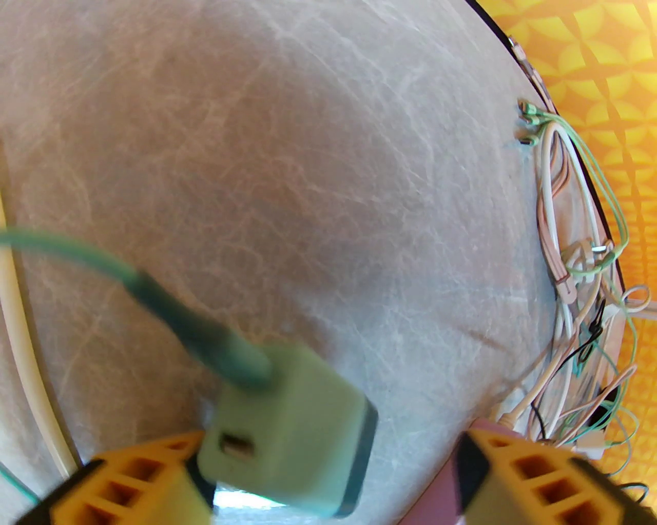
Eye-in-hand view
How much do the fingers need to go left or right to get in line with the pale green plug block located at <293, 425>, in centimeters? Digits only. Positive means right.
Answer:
-0.3
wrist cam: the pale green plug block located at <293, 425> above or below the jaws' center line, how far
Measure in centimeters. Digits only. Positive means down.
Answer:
-1.9
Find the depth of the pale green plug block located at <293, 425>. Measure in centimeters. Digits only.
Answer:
7.3
